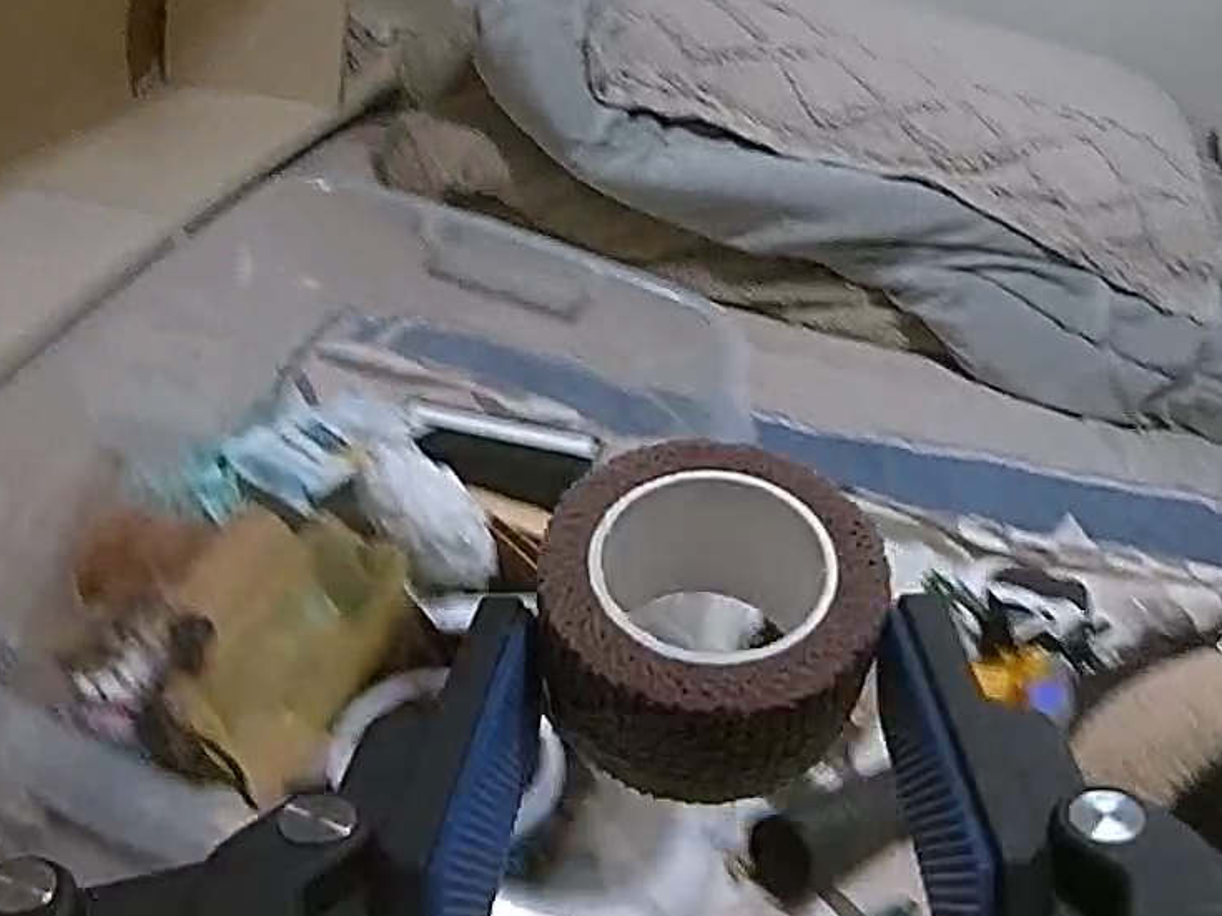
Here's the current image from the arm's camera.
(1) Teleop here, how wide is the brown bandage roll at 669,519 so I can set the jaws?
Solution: 3.9 centimetres
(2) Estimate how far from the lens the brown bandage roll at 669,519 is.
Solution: 13.2 centimetres
